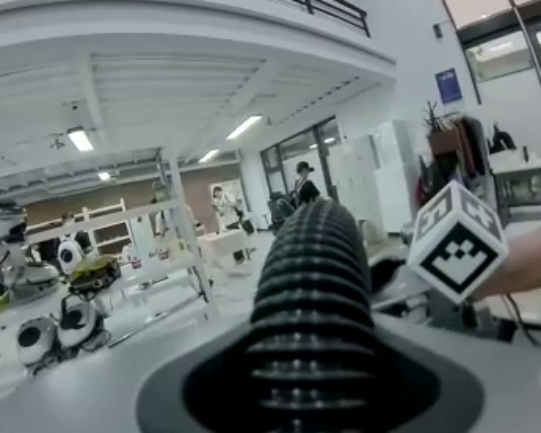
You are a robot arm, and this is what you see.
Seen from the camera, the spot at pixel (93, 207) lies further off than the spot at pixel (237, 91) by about 7.2 ft.
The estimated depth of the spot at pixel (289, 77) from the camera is 10.4 ft.
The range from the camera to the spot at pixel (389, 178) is 10.5 ft.
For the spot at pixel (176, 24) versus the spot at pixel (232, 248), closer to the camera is the spot at pixel (176, 24).
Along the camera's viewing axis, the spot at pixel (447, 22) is 6.9 ft out.
